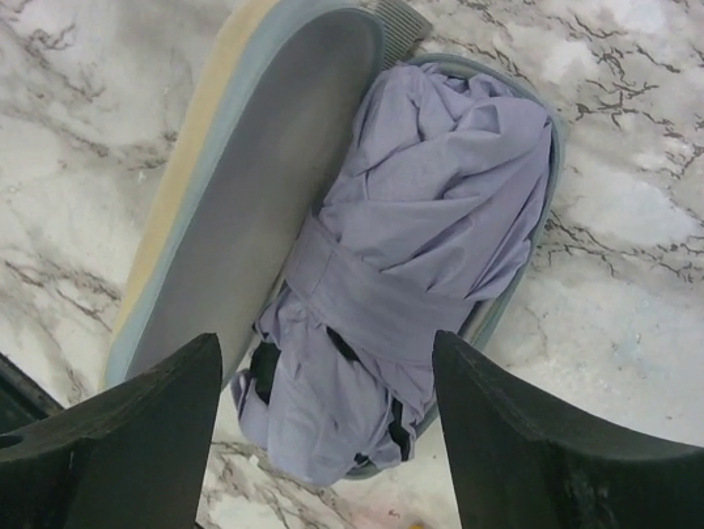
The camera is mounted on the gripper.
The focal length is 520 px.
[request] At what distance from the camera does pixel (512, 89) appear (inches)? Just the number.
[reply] 7
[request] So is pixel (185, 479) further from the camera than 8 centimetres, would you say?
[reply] Yes
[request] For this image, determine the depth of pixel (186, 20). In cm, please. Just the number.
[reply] 23
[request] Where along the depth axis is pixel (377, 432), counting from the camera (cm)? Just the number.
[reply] 19
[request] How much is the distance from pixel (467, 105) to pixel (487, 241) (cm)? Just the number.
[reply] 4
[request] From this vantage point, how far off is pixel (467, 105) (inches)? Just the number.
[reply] 6
